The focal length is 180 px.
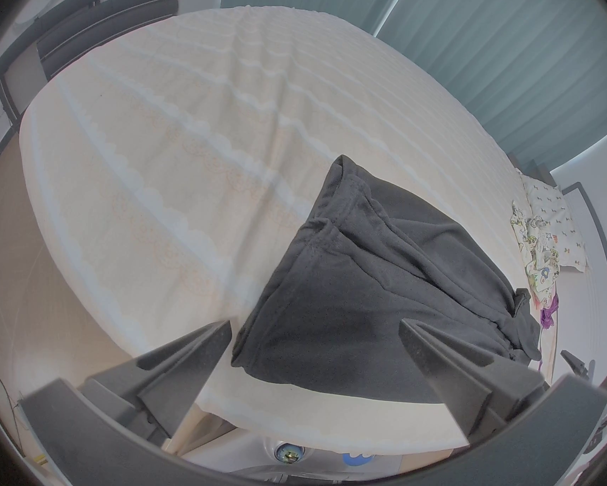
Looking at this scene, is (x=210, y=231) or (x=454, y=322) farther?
(x=454, y=322)

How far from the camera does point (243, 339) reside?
0.104 meters

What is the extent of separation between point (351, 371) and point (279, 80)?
0.332 meters

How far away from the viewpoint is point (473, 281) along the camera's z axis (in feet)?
0.626

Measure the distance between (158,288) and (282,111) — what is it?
20.7cm

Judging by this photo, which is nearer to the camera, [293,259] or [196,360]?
[196,360]

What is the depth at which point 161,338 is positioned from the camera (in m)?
0.095

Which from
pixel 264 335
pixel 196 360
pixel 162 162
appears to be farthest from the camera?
pixel 162 162

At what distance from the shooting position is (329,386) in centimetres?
11.0

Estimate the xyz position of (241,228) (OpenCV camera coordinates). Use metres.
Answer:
(-0.045, -0.010, 0.130)

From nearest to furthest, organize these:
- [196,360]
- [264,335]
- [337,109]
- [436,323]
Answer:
[196,360], [264,335], [436,323], [337,109]

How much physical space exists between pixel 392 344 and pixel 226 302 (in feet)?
0.416

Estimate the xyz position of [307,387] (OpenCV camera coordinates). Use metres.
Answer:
(0.001, 0.100, 0.108)

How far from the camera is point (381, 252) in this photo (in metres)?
0.150

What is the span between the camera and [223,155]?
0.470 feet

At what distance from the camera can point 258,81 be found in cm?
18.7

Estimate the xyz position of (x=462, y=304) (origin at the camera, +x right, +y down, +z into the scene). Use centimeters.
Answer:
(19.3, 7.8, 17.1)

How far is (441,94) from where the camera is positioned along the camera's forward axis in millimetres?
518

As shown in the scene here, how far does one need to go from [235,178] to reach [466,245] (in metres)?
0.297

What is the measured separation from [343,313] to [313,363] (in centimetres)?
3.9

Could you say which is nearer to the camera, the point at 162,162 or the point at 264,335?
the point at 264,335

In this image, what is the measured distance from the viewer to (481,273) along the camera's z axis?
0.657 feet

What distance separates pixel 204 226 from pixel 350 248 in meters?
0.110
